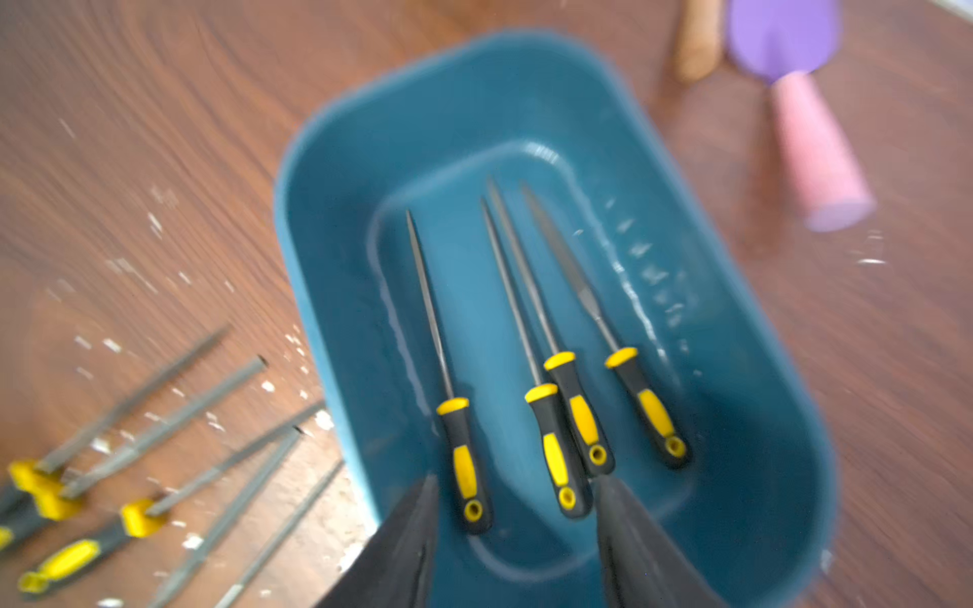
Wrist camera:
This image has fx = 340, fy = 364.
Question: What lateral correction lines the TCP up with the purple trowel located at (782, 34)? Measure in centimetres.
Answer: Close to 20 cm right.

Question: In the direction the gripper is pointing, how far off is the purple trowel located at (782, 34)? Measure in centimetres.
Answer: The purple trowel located at (782, 34): 23 cm.

